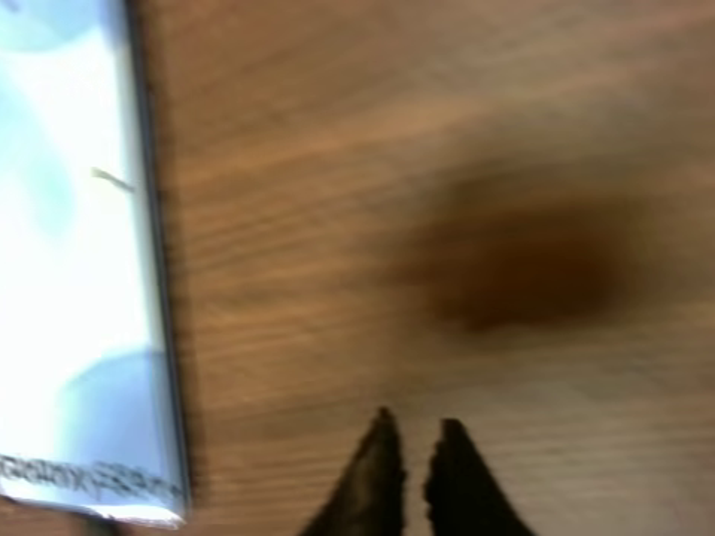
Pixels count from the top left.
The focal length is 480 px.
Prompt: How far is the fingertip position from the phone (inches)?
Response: 4.6 in.

